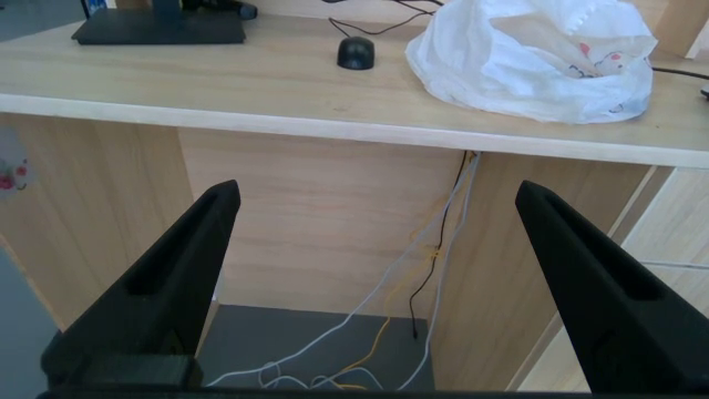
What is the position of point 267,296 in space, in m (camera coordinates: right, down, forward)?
(-0.319, 0.334, 1.360)

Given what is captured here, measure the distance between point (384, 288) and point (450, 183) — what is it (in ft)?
1.560

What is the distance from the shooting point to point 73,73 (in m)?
0.402

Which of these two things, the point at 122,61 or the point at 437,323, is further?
the point at 437,323

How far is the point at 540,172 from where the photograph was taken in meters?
0.642

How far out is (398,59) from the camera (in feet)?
1.793

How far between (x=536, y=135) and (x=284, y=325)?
45.73 inches

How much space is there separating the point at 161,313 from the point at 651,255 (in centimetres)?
57.0

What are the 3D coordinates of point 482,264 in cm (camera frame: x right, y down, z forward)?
(31.8, 13.7, 87.6)

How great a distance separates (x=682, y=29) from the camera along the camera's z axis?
69.6 cm

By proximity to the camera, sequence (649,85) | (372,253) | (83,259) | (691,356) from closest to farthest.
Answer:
(691,356), (649,85), (83,259), (372,253)

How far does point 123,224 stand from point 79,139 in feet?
0.656

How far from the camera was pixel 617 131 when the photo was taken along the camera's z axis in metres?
0.380

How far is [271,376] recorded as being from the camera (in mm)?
1203

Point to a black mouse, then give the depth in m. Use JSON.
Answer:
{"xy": [356, 53], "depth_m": 0.502}

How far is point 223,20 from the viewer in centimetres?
61.2

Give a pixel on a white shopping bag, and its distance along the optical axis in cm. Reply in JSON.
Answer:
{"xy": [532, 62], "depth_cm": 33.2}

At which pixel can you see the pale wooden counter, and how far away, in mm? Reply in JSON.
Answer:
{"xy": [222, 94], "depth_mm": 373}

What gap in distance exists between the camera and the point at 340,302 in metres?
1.344

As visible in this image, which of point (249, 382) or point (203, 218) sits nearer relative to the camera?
point (203, 218)
